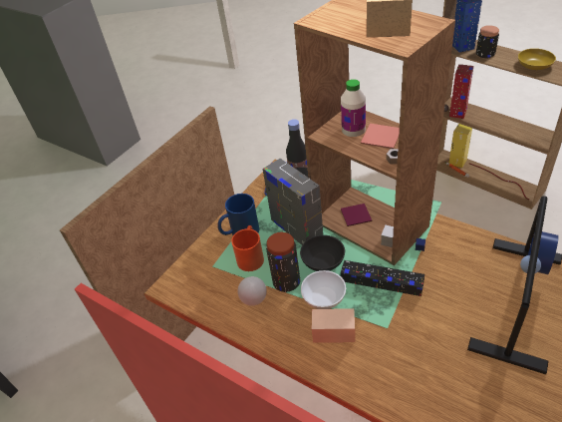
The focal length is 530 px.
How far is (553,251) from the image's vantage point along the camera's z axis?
45.47 inches

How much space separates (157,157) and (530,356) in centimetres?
110.9

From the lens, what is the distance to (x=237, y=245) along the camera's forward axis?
1387mm

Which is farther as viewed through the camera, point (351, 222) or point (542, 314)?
point (351, 222)

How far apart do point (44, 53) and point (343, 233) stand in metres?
1.81

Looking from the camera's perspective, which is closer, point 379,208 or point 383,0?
point 383,0

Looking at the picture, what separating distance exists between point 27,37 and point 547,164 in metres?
2.35

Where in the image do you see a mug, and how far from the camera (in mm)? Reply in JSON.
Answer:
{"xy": [239, 218], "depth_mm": 1398}

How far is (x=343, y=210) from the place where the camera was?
4.864ft

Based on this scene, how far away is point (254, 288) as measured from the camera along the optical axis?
1.26 metres

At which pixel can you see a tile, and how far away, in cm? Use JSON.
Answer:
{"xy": [381, 136], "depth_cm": 124.1}

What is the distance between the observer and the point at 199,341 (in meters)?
2.02

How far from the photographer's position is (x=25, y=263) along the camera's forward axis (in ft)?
7.91

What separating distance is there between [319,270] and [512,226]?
1.30 metres

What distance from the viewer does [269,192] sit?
1411 millimetres

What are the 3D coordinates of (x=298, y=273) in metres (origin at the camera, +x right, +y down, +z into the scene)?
(0.043, 0.153, 1.297)

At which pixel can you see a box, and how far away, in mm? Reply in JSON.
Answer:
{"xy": [383, 277], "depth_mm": 1273}

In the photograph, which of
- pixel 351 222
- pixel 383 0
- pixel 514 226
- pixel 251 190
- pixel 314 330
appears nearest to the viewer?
pixel 383 0

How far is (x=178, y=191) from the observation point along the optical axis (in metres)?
1.71

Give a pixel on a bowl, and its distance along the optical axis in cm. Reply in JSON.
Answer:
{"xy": [322, 252], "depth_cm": 139.0}

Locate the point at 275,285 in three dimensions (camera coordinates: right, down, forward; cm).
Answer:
(-1.4, 18.4, 131.1)
